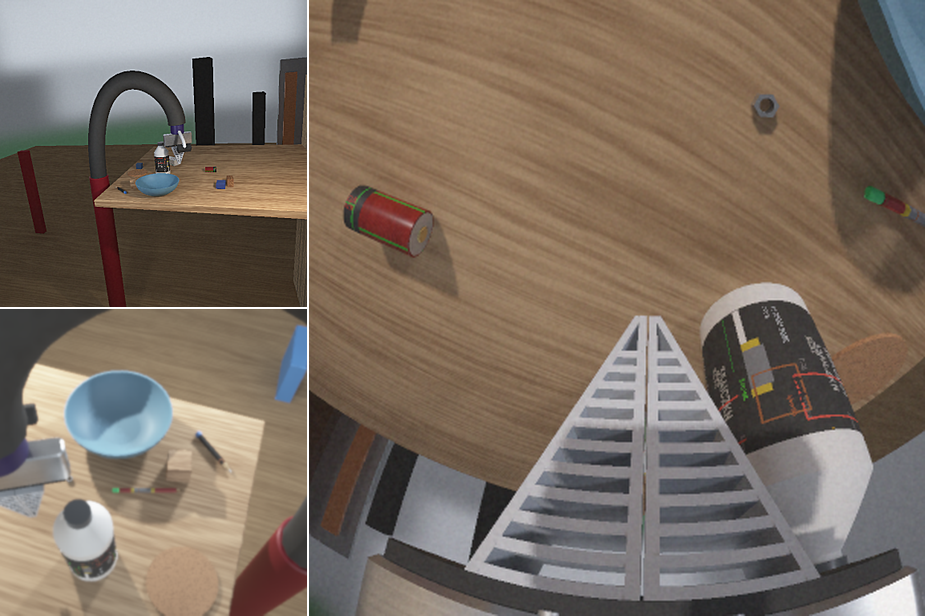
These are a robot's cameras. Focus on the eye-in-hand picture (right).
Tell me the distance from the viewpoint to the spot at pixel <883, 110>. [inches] Around 3.5 inches.
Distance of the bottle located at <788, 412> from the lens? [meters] Maybe 0.105 meters.
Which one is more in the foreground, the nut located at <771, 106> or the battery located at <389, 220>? It looks like the nut is nearer.
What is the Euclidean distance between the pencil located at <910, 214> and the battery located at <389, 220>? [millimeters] Around 271 millimeters.
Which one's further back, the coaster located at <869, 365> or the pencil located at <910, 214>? That would be the coaster.
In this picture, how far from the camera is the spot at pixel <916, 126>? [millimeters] 88 millimeters.
